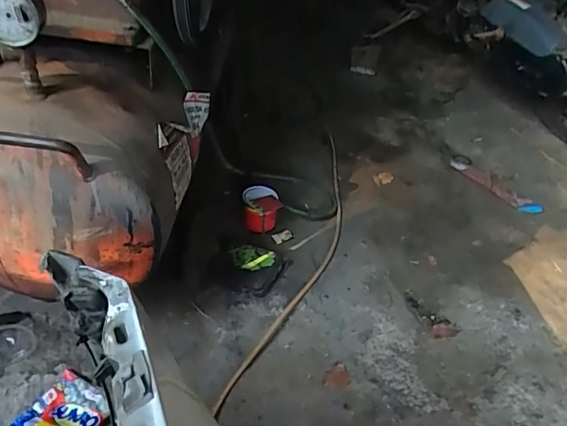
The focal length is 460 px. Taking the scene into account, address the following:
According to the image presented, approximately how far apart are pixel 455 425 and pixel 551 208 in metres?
0.663

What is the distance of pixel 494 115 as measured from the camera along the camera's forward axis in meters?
1.424

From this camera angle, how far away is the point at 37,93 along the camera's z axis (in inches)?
19.70

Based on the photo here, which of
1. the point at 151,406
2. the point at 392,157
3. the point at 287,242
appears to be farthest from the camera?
the point at 392,157

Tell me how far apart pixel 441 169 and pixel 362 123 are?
256mm

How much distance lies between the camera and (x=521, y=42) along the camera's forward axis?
3.814ft

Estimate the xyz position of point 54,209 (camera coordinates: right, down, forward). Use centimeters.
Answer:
(-24.8, -0.4, 49.9)

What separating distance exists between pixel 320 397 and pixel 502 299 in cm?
40.4

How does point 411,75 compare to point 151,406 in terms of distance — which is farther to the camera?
point 411,75

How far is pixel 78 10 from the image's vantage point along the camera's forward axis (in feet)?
1.947

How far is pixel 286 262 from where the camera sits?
88.4cm

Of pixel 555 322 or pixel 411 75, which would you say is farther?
pixel 411 75

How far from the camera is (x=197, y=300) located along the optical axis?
0.840 m

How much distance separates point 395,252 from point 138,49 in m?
0.629

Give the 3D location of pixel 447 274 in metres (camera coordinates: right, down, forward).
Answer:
(0.326, 0.122, 0.916)

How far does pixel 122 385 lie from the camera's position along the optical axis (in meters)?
0.184

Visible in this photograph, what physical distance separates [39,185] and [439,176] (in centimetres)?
95.6

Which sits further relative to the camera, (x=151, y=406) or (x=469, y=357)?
(x=469, y=357)

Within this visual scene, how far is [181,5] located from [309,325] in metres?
0.549

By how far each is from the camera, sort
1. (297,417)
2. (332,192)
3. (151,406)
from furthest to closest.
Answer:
(332,192) > (297,417) > (151,406)

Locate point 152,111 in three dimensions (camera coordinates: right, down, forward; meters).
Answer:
(-0.177, -0.137, 0.625)

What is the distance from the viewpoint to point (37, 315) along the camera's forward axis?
75.9 centimetres

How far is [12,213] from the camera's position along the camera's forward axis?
1.606ft
